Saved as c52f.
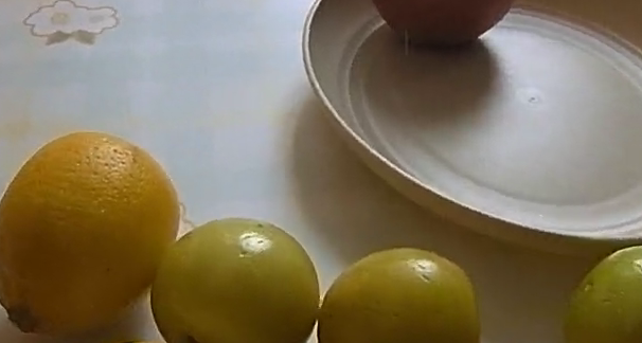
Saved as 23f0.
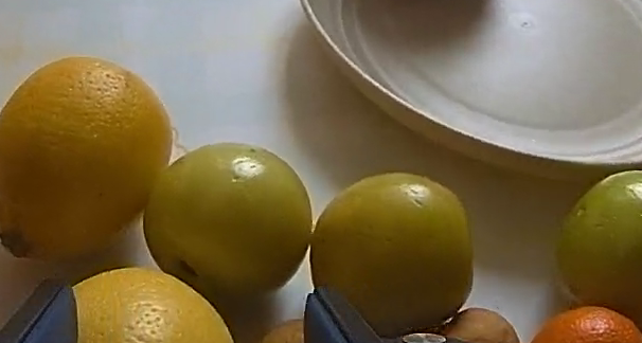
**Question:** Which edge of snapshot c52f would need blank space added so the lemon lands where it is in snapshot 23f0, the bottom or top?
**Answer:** Bottom.

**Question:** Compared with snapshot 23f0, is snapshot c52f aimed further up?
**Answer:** Yes.

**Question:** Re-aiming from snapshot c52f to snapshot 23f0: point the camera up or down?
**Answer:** Down.

